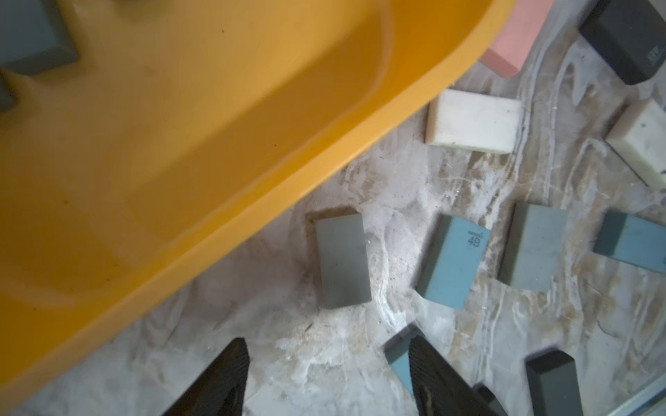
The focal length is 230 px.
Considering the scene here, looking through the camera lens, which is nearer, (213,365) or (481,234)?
(213,365)

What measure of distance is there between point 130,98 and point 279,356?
0.14 m

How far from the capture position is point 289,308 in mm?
127

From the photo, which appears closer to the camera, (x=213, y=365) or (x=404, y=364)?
(x=213, y=365)

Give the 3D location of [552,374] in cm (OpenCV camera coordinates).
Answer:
(13.2, 8.7, 13.8)

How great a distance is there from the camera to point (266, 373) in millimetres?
130

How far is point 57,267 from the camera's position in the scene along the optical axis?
10.9 cm

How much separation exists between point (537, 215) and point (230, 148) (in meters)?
0.16

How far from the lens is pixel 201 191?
113 mm

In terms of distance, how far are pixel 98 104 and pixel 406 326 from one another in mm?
185

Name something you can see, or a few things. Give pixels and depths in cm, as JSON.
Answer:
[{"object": "grey eraser", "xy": [342, 259], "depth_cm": 11.8}]

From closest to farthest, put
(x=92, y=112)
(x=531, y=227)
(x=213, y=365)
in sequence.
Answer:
(x=213, y=365) → (x=92, y=112) → (x=531, y=227)

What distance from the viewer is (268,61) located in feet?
0.36

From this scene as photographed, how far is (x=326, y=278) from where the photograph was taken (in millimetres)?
118

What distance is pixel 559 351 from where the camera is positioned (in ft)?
0.47

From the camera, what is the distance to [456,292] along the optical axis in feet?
0.41

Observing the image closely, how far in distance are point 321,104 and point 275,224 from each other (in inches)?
2.38

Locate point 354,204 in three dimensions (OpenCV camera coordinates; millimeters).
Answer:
(14, -6, 125)
